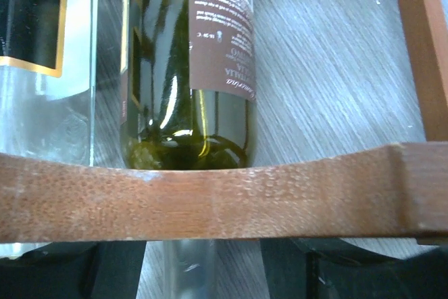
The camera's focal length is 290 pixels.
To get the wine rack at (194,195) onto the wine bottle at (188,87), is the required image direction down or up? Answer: up
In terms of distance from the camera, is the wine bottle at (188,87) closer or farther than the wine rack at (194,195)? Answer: farther
